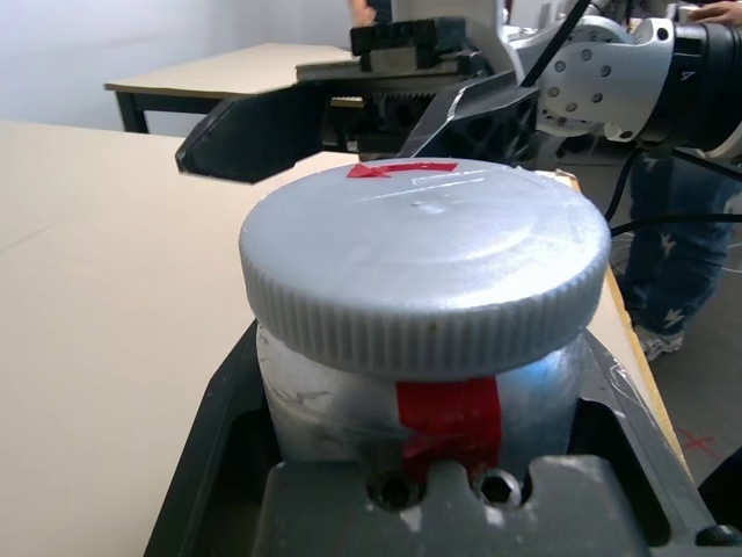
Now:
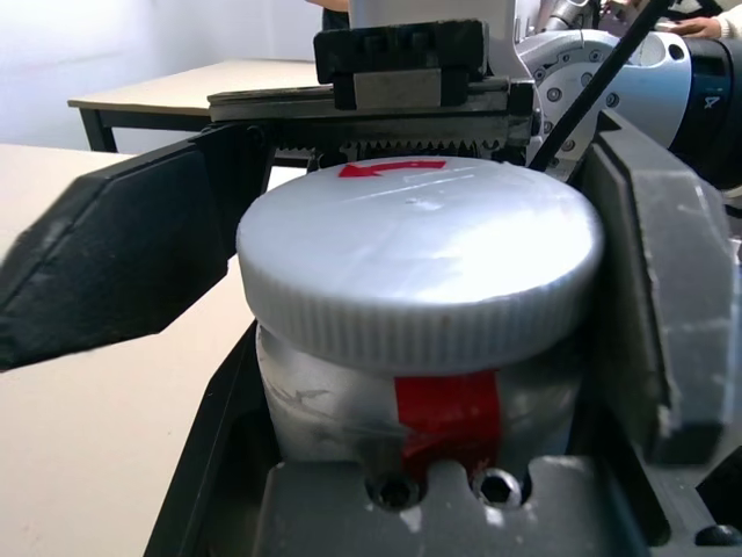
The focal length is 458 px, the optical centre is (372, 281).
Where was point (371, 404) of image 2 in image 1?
moved
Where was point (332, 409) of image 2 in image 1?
moved
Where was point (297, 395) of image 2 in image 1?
on the gripper
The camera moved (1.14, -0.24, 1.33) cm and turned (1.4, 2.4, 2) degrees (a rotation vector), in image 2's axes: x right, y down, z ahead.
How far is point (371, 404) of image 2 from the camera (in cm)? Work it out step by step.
In image 1: it moved, so can't triangulate
Estimated depth ≈ 6.7 cm
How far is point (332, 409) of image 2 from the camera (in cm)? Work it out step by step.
In image 1: it moved, so can't triangulate
Estimated depth ≈ 7.0 cm
